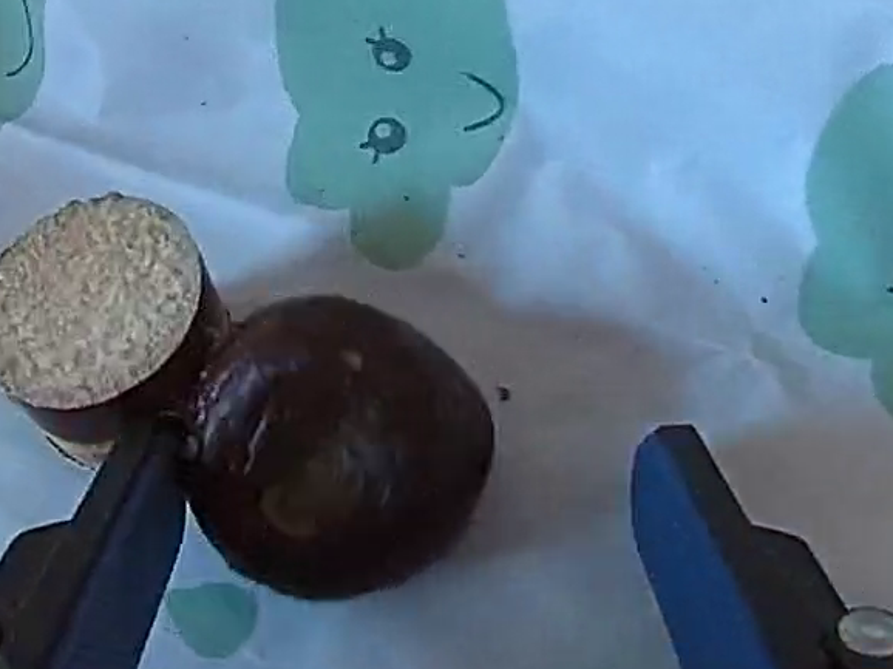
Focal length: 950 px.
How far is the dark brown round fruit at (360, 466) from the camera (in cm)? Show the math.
Actual size ≈ 3.9 cm
Opposite edges: (198, 385), (467, 520)
Size in the image = √((467 - 198)² + (520 - 385)²) = 301 px
Depth = focal length × actual size / size in the image = 950 × 3.9 / 301 = 12.3 cm
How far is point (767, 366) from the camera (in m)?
0.135
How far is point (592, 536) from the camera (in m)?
0.123
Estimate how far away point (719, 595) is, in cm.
8.3
